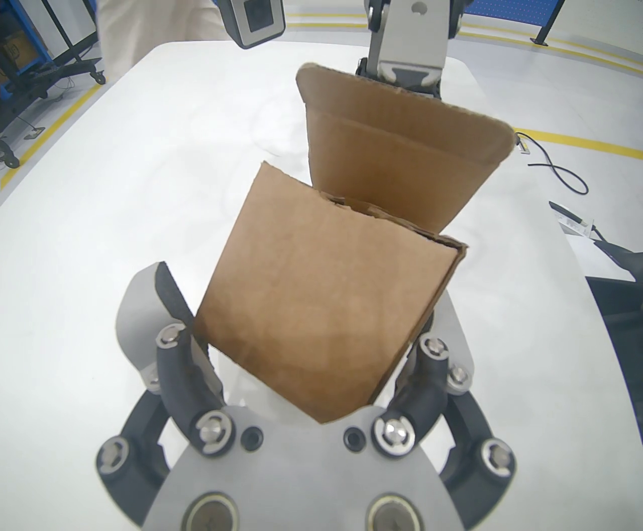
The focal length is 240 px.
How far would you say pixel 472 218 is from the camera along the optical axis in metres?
0.229

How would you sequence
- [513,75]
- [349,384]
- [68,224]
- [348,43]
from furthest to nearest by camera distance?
[348,43]
[513,75]
[68,224]
[349,384]

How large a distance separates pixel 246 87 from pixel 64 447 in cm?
44.1

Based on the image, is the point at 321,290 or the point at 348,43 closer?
the point at 321,290

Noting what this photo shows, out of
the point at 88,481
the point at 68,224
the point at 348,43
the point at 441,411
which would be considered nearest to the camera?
the point at 441,411

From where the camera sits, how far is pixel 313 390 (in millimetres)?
92

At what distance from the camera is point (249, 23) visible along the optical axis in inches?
5.41

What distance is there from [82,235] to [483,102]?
54.5 centimetres

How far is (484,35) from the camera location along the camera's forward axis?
6.752 feet

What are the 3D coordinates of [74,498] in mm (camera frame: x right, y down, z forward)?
(-136, 133, 119)

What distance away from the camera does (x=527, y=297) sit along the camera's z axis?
188 mm

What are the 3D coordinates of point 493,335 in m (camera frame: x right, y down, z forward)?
(0.138, 0.048, 0.172)

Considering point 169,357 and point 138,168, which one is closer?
point 169,357

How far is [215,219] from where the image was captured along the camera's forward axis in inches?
8.76

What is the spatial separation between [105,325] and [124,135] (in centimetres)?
25.6

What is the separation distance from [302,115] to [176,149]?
162mm

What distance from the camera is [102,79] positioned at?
1718 millimetres

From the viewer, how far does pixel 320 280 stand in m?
0.095

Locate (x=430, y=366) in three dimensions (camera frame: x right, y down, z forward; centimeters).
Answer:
(3.9, 3.1, 7.5)

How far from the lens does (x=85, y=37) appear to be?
215.7 centimetres

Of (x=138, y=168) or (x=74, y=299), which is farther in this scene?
(x=138, y=168)

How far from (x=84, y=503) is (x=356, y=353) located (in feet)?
0.595

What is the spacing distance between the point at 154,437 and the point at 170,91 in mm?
447
